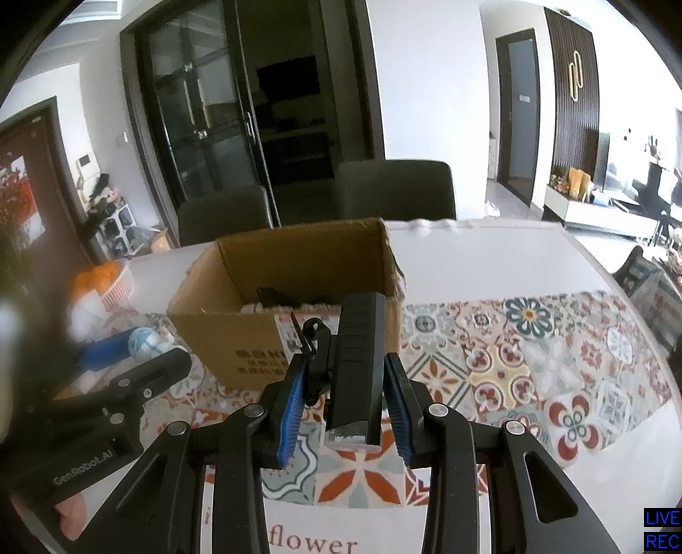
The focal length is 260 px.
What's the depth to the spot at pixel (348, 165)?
29.4 inches
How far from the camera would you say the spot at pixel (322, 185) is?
122.5 inches
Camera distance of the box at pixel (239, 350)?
9.9 inches
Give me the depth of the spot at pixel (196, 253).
26.0 inches
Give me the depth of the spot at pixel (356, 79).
43.9 inches
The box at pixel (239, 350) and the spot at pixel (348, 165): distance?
27.0 inches
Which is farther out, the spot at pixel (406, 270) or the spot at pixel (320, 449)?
the spot at pixel (406, 270)
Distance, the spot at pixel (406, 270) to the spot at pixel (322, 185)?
117.2 inches
